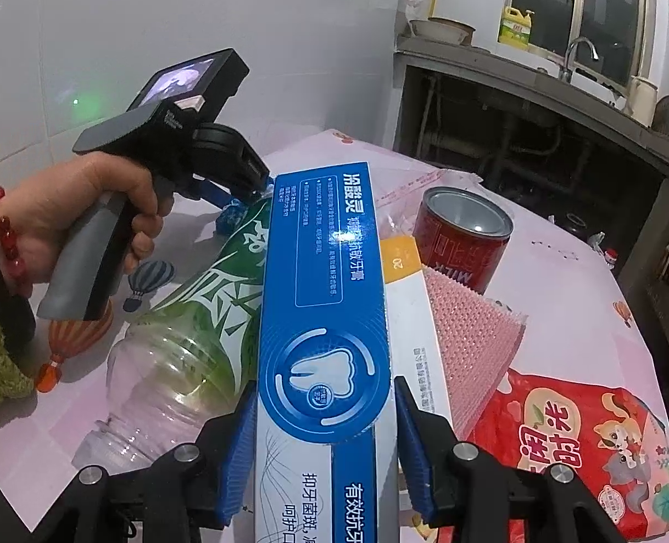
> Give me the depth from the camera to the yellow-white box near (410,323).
0.157m.
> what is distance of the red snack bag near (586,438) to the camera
0.170m.
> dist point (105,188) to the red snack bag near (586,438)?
0.351m.
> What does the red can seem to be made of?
The can seems to be made of metal.
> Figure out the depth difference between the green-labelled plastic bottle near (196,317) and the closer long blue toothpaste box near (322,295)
0.027m.
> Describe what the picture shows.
A black gripper with blue pads is around a blue and white toothpaste box, with a bottle, a can and packets behind it, while a hand at the left holds another gripper device with a small screen.
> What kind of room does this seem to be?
A kitchen
